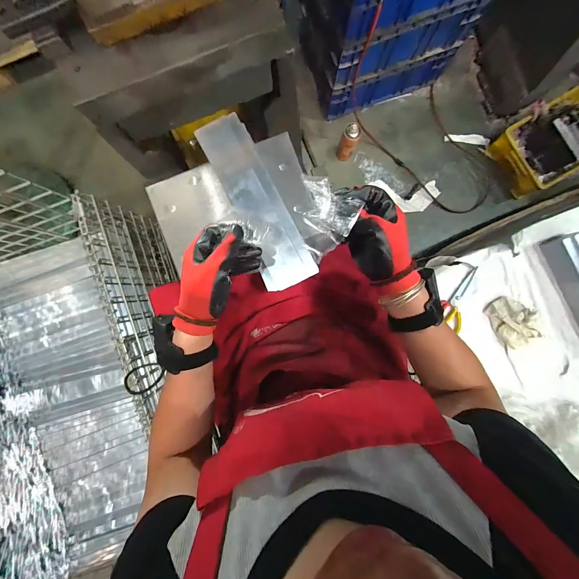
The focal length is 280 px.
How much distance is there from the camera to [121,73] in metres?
0.443

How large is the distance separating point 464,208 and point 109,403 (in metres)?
1.695

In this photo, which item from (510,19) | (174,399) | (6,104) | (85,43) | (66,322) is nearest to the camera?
(174,399)

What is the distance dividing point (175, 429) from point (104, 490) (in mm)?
928

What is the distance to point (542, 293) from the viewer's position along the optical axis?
0.780 metres

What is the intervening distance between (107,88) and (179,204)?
222 mm

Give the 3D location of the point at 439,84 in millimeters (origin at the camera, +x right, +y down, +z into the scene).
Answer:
(651, -885, 1190)

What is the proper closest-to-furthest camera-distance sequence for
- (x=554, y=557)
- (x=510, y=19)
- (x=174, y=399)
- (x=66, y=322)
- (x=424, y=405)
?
(x=554, y=557)
(x=424, y=405)
(x=174, y=399)
(x=66, y=322)
(x=510, y=19)

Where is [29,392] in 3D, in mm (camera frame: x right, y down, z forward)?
(-788, 312, 833)

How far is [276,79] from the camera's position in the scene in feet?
2.029

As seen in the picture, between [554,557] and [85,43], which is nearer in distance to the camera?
[554,557]

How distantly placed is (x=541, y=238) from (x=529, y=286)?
0.139 meters

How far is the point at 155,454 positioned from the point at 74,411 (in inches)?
33.33

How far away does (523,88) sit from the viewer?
103.6cm

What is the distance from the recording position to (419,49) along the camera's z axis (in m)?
0.920

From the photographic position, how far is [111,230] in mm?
727

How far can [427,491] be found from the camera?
0.207 metres

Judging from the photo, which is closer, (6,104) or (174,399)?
(174,399)

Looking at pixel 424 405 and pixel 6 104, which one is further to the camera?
pixel 6 104

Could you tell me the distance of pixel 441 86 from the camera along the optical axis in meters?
1.185

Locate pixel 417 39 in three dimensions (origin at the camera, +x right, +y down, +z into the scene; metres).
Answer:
(0.408, -0.799, 0.879)

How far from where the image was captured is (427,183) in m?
1.135

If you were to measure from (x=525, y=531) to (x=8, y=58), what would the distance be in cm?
185.4
